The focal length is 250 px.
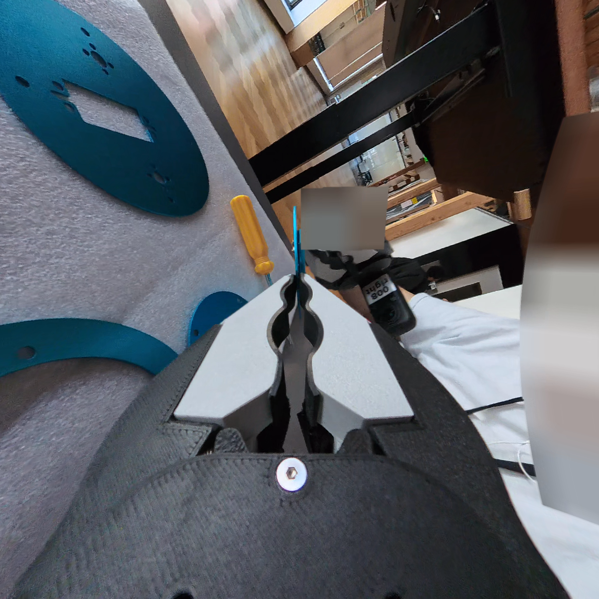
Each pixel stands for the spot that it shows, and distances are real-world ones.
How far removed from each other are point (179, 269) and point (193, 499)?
0.131 m

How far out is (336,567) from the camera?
39 millimetres

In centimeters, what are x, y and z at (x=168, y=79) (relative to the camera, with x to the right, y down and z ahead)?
(-10.8, -18.2, 20.7)

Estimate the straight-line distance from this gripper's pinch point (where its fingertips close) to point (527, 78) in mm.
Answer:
627

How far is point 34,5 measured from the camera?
12.4 cm

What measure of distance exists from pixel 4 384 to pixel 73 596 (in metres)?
0.073

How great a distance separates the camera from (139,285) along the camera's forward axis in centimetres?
12.8

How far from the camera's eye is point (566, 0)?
1.226 feet

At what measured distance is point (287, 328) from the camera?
10.9 cm

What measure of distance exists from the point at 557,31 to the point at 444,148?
75.9 centimetres

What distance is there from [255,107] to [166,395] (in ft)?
10.380

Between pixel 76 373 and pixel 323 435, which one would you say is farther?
pixel 323 435

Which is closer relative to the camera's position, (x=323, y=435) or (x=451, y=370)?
(x=323, y=435)

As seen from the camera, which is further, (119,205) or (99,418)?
(119,205)

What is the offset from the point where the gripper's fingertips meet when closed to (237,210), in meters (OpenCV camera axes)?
(-0.053, -0.062, 0.063)

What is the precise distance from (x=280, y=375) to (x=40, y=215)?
4.56 inches

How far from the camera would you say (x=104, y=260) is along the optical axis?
117 mm

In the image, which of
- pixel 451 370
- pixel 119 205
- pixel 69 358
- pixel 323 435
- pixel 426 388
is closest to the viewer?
pixel 426 388

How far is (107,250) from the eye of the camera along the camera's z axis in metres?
0.119

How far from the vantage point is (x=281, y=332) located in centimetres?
10.5

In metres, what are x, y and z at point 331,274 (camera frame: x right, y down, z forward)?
(0.035, -0.028, 0.281)

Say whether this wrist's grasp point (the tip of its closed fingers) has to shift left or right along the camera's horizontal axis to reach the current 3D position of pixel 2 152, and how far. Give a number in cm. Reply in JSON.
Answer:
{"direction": "left", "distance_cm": 11.4}

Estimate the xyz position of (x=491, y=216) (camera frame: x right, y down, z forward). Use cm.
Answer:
(361.0, -155.7, 472.5)

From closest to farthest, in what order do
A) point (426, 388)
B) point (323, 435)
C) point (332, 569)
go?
point (332, 569)
point (426, 388)
point (323, 435)

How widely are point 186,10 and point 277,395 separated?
2.930 m

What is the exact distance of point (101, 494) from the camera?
0.167 feet

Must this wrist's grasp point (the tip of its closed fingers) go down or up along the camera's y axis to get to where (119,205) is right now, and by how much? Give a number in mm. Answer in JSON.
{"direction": "up", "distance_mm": 35}
